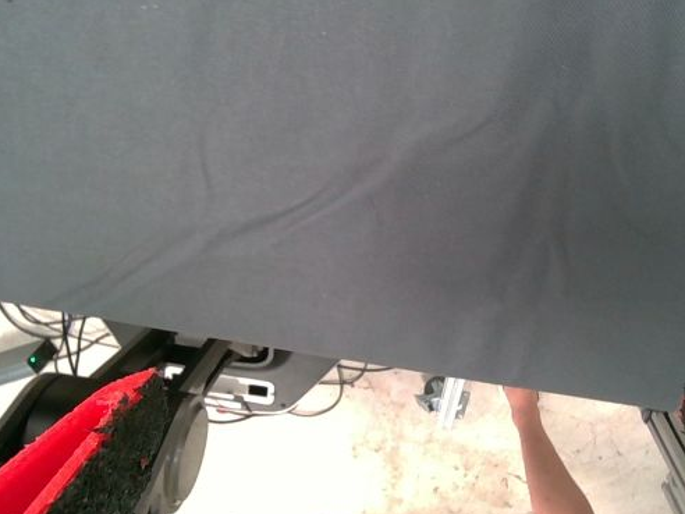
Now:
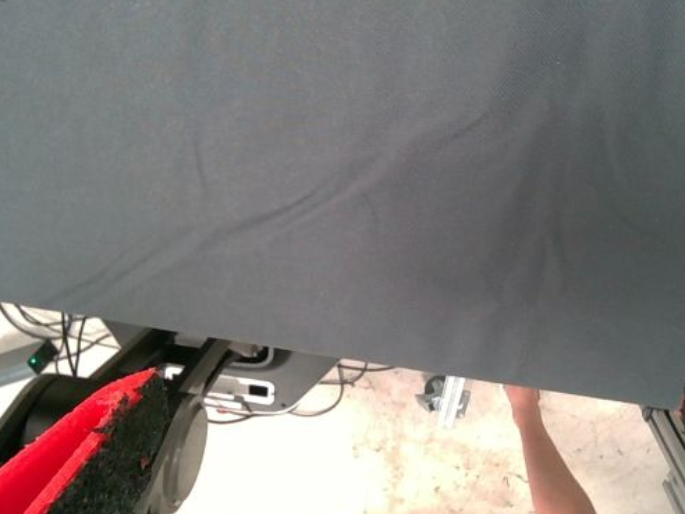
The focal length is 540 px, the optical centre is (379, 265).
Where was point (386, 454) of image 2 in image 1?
[385, 455]
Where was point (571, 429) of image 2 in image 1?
[570, 430]
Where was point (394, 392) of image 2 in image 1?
[393, 392]
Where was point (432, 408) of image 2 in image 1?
[431, 409]
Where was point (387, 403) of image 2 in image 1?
[387, 403]
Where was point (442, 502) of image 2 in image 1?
[440, 502]
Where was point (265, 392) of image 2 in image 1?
[264, 392]
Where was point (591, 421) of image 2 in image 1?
[590, 422]
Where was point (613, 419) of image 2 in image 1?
[612, 421]
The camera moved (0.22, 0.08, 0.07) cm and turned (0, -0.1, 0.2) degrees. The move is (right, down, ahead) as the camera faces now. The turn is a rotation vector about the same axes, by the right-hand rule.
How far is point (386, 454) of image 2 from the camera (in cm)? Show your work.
Match in image 1: (385, 455)
Lens distortion: small
Corrected for the turn = (385, 455) rotated by (0, 0.1, -0.2) degrees = (387, 455)
Parallax in x = 387 - 386 = 1 px, too small to triangulate
Estimated depth ≈ 164.8 cm
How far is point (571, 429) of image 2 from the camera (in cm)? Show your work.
Match in image 1: (570, 430)
Lens distortion: small
Corrected for the turn = (570, 430) rotated by (0, 0.1, -0.2) degrees = (572, 429)
Parallax in x = 572 - 571 = 1 px, too small to triangulate
Estimated depth ≈ 158.5 cm
